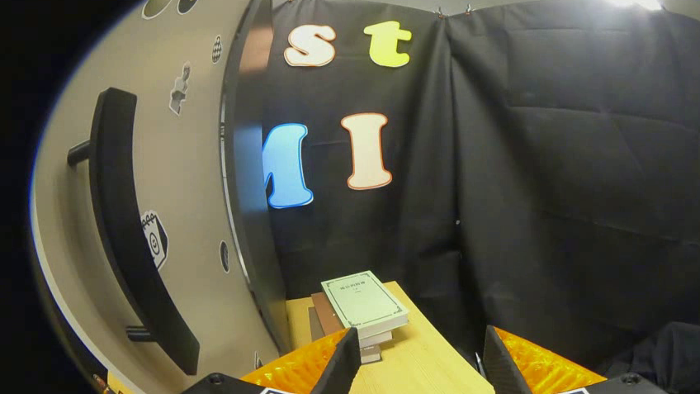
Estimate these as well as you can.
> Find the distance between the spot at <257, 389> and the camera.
Roughly 6.9 cm
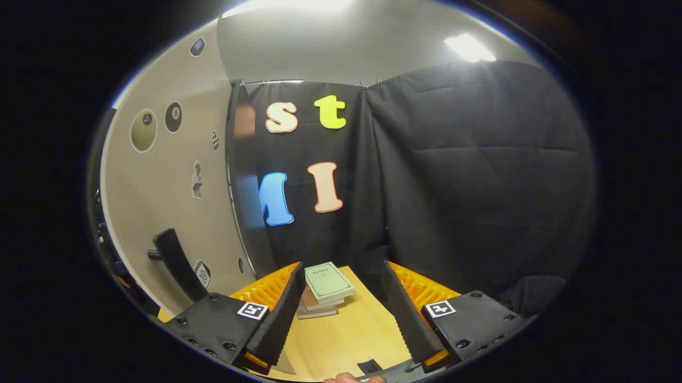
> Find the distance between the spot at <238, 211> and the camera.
Roughly 34.9 cm
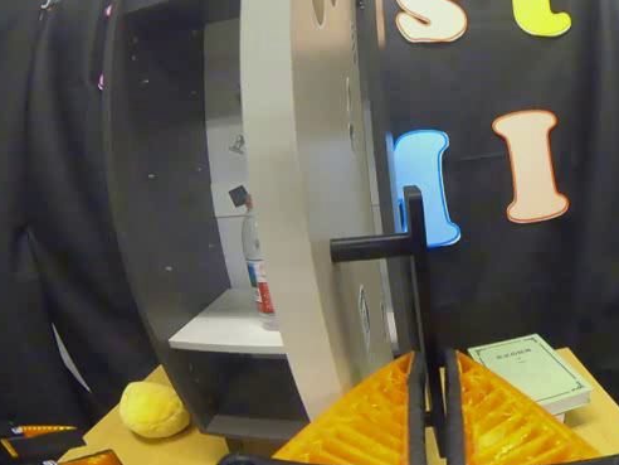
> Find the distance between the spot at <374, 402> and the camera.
Roughly 10.5 cm
